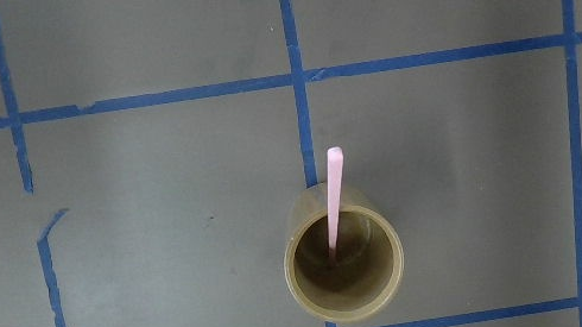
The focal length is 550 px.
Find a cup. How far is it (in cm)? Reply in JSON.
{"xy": [346, 291], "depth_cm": 42.5}
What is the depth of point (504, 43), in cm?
47.4
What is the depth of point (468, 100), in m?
0.482
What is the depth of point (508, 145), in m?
0.490
